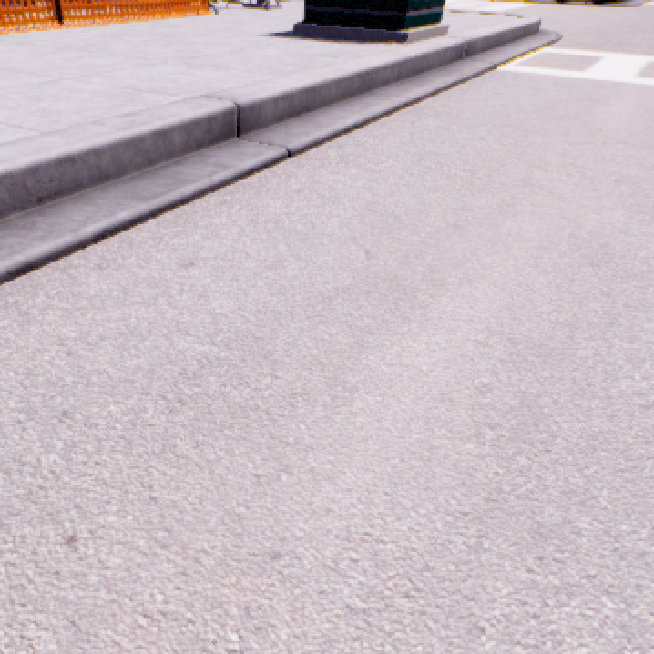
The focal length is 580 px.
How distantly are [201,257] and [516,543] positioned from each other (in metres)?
1.76

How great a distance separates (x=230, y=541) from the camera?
1.23 m

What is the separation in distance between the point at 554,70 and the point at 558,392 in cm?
742

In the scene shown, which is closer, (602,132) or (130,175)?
(130,175)

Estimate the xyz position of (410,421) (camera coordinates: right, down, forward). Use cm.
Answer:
(23, 28, 168)

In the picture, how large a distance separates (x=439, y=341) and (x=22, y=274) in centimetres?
164

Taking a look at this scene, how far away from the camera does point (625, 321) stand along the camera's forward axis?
2.33 m

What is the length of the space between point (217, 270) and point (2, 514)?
1428 millimetres

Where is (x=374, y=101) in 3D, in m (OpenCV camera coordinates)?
(0.36, -1.88, 5.49)

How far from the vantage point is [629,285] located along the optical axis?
263cm

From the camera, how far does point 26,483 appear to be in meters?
1.31

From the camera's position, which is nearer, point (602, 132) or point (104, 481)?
point (104, 481)

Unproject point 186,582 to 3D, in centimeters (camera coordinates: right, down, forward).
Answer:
(-29, 53, 112)

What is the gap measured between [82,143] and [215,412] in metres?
1.95

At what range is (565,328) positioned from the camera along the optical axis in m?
2.24

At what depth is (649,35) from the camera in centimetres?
1295

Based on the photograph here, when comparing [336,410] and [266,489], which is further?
[336,410]

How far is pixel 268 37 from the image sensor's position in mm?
7634

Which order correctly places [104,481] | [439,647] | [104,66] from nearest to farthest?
[439,647], [104,481], [104,66]

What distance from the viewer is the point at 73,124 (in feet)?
11.0

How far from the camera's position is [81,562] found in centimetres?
113

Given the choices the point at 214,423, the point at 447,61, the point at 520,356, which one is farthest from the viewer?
the point at 447,61

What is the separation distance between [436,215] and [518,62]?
21.1 ft
